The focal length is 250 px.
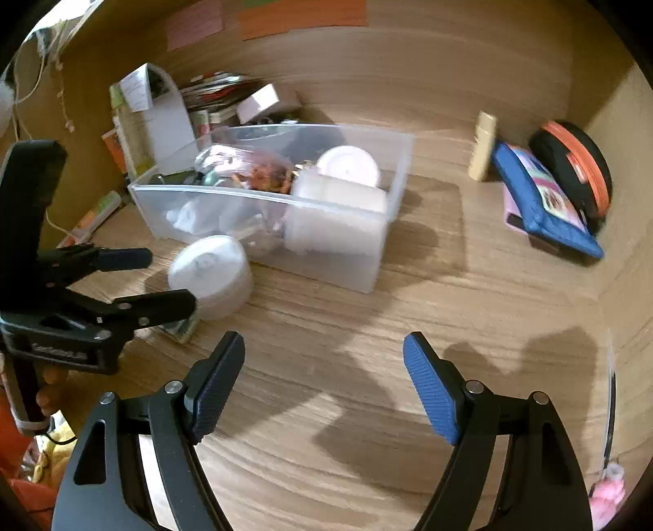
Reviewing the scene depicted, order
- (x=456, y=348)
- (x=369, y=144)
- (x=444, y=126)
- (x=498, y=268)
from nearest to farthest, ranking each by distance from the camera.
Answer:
(x=456, y=348), (x=498, y=268), (x=369, y=144), (x=444, y=126)

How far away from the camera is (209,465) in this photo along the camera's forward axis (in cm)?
10.3

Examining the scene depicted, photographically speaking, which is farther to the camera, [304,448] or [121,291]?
[121,291]

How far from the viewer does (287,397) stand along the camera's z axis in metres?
0.134

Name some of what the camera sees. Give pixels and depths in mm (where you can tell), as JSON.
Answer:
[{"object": "bin", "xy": [367, 261], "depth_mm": 158}, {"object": "cream bottle", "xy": [483, 147], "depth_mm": 252}, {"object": "blue pouch", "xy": [547, 204]}, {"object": "pink box", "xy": [261, 102], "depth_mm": 285}, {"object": "container", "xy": [210, 273], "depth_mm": 167}]

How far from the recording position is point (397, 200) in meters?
0.134

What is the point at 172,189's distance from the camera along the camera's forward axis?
0.171 m

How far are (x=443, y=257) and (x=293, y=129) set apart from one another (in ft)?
0.698

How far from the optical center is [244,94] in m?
0.306

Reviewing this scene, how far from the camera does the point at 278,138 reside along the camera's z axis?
0.276m

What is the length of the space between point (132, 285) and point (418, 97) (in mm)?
427

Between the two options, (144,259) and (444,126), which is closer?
(144,259)

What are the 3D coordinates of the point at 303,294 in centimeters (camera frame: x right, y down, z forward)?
(-1.4, 1.6, 18.6)

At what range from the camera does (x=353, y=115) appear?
0.330 meters

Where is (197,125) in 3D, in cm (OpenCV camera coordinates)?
(-18.6, -21.8, 29.4)

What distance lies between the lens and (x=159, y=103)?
255mm

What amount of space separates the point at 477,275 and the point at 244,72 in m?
0.446

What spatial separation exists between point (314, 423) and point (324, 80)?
411 millimetres
